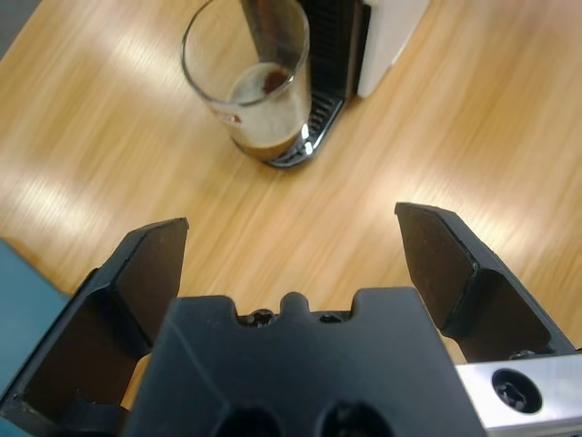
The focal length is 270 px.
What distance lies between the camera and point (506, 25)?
0.24 m

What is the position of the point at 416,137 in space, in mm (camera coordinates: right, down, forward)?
(105, -86, 236)

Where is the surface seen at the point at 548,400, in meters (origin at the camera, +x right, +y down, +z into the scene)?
(0.043, 0.028, 0.044)

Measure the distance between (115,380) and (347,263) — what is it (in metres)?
0.18

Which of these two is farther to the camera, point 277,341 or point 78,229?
point 78,229

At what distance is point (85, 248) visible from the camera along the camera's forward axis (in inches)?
10.32

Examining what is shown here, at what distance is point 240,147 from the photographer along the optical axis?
0.22 metres

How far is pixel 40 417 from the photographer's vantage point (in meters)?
0.05

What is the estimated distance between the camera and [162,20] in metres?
0.28

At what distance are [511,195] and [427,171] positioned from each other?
69mm

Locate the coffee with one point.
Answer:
(265, 84)

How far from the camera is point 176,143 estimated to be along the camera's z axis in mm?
263

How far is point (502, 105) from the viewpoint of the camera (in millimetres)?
230

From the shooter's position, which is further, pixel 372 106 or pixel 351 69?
pixel 372 106

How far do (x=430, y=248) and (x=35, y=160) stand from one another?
1.263 ft

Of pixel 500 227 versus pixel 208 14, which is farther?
pixel 500 227

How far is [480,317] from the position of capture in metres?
0.08

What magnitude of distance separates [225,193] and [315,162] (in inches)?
3.46
